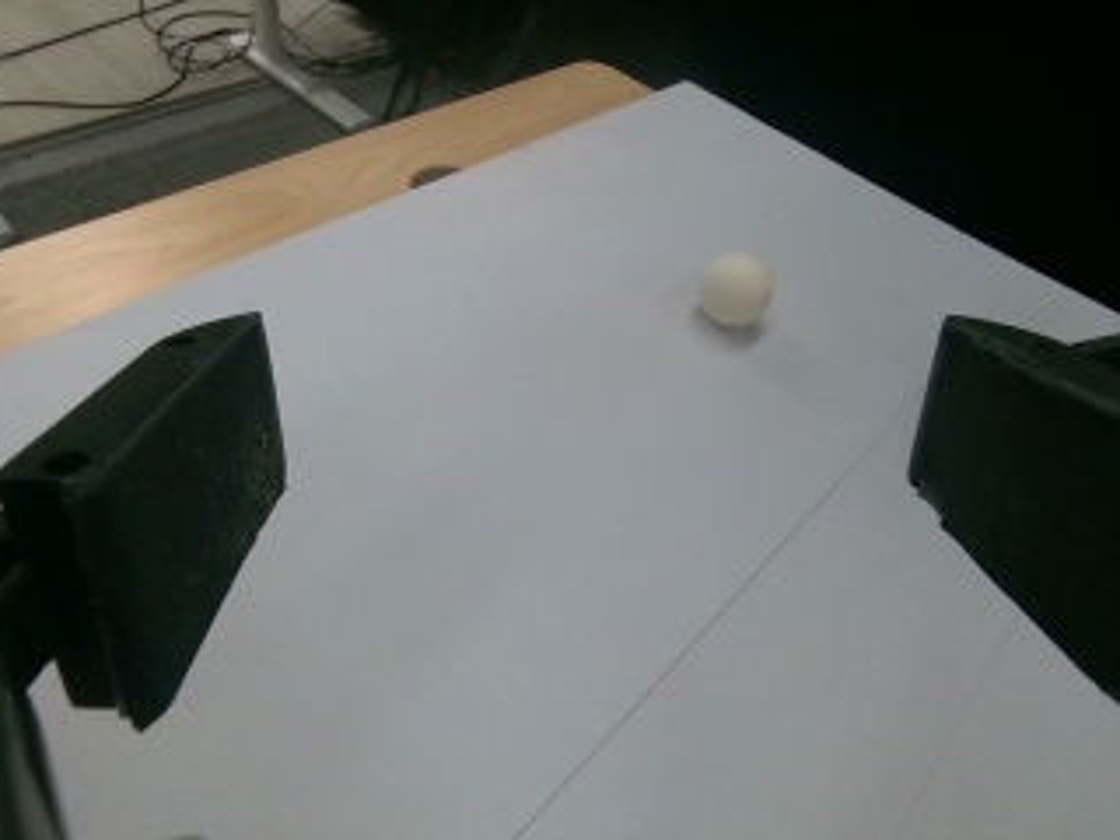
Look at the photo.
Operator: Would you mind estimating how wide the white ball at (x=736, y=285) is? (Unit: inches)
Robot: 1.4 in
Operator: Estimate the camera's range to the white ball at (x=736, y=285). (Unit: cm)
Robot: 40.1 cm
